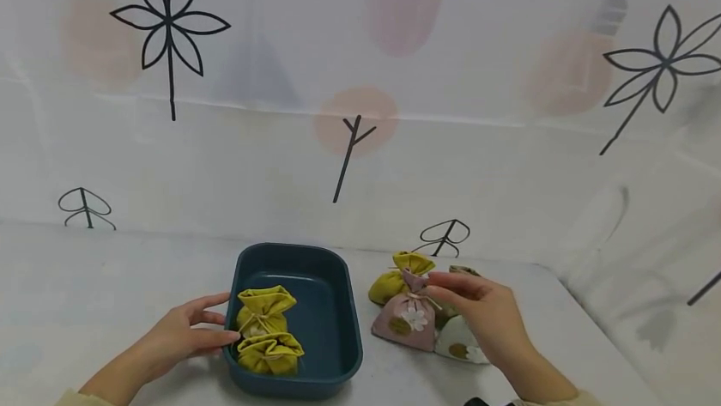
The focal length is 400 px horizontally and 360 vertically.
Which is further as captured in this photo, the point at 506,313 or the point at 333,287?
the point at 333,287

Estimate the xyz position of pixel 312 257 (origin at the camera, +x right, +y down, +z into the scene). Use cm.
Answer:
(-7.7, 9.7, 64.6)

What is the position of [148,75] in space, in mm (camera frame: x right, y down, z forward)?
(-275, -186, 480)

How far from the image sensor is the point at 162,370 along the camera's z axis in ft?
1.297

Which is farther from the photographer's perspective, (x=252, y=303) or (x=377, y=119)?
(x=377, y=119)

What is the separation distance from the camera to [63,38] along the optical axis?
44.1cm

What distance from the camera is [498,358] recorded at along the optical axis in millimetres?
448

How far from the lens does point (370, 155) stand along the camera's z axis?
615 mm

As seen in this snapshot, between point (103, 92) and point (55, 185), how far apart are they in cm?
21.7

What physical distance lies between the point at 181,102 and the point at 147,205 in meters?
0.223

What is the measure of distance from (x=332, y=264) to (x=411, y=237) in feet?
0.549

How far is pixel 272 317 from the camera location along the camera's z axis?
1.639 ft

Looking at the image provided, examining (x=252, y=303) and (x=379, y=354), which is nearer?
(x=252, y=303)

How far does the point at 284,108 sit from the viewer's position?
0.538 meters

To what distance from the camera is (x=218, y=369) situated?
0.487 meters

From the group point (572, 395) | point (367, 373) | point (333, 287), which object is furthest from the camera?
point (333, 287)

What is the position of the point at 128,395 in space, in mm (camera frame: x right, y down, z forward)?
(-224, 209, 365)

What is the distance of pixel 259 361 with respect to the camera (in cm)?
44.4

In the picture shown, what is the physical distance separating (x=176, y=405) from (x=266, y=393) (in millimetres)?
104

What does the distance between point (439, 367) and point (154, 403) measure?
358mm

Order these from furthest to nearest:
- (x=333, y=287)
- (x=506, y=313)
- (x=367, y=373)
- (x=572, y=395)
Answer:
(x=333, y=287)
(x=367, y=373)
(x=506, y=313)
(x=572, y=395)

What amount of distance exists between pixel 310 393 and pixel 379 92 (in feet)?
1.390

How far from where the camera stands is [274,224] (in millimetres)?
685
